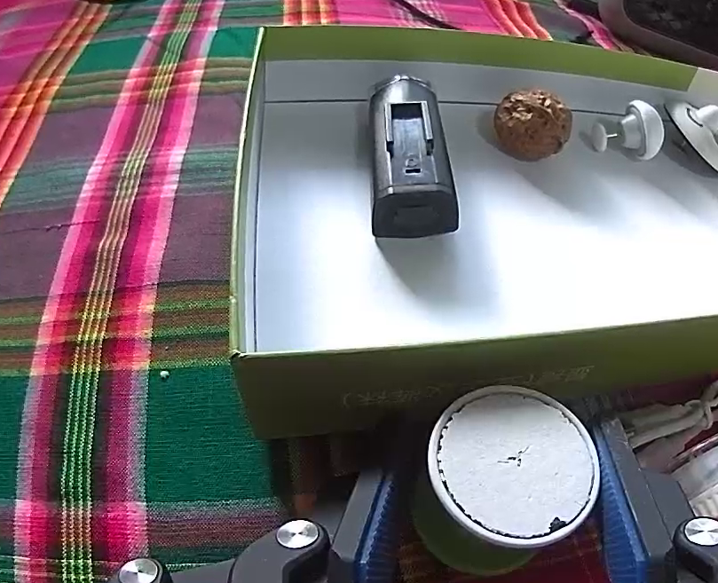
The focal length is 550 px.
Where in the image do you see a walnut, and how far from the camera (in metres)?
(532, 122), 0.187 metres

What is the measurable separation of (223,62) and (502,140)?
0.14m

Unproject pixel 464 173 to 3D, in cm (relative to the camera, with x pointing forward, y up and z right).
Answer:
(19.3, 4.3, 3.7)

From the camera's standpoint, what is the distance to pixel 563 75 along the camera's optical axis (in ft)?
0.70

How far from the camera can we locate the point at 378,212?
0.16 m

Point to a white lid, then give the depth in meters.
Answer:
(511, 468), 0.095 meters

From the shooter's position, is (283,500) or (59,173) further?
(59,173)

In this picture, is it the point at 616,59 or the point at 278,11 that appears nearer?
the point at 616,59

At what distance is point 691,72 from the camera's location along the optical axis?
0.21 metres

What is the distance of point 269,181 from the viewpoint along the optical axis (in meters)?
0.18

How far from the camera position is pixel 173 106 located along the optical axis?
0.706 feet

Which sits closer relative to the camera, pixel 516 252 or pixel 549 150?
pixel 516 252

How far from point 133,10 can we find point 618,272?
30.3 cm

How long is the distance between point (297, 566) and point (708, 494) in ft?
0.29

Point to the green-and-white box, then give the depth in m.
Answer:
(543,374), 0.119 m

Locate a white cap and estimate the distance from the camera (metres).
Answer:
(701,129), 0.198 metres

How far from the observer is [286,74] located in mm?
204

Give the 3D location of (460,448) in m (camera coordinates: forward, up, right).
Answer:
(0.098, -0.029, 0.018)

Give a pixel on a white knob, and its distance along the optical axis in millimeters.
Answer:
(632, 129), 199 millimeters

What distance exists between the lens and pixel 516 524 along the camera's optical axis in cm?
8.8

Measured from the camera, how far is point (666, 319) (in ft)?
0.36

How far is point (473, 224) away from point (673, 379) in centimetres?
8.1
